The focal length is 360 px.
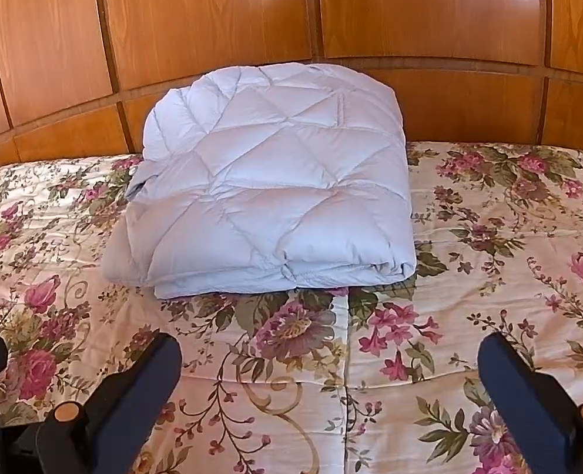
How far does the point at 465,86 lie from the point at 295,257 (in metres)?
0.447

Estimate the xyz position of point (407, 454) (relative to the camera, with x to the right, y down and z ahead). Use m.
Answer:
(0.063, 0.124, 0.172)

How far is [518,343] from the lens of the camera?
21.7 centimetres

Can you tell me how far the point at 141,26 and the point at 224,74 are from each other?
287 mm

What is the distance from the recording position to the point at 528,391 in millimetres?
68

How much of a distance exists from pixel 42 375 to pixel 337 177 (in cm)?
31.5

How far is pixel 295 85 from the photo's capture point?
38.9 cm

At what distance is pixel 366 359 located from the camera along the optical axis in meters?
0.238

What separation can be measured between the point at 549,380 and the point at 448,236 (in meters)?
0.280

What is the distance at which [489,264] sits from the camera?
11.47 inches

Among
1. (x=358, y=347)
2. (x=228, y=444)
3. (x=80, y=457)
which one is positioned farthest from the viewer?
(x=358, y=347)

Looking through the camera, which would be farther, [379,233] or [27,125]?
[27,125]

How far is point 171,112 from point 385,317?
314 mm

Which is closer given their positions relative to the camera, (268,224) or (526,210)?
(268,224)

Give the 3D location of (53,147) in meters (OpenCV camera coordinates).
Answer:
(-0.554, -0.203, 0.690)

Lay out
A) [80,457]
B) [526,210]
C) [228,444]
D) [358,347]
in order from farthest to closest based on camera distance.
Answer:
[526,210]
[358,347]
[228,444]
[80,457]

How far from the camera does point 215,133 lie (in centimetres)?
34.5

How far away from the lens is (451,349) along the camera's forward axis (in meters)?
0.227

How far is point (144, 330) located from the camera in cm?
29.4

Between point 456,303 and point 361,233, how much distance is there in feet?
0.321

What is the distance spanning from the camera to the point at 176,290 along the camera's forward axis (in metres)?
0.305

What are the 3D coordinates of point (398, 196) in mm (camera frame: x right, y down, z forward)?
(86, -33, 284)

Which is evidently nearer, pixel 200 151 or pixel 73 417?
pixel 73 417
